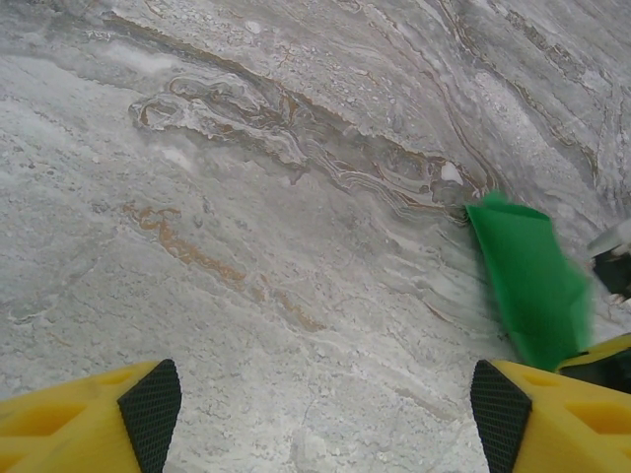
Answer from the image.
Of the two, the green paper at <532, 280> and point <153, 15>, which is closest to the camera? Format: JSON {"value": "point <153, 15>"}
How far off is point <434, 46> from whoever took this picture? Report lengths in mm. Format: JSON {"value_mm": 340}
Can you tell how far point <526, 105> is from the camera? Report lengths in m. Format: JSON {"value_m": 0.373}
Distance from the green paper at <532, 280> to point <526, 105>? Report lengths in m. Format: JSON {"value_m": 0.187}
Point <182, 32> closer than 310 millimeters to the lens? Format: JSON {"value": true}
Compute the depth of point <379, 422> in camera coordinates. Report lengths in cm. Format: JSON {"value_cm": 22.0}
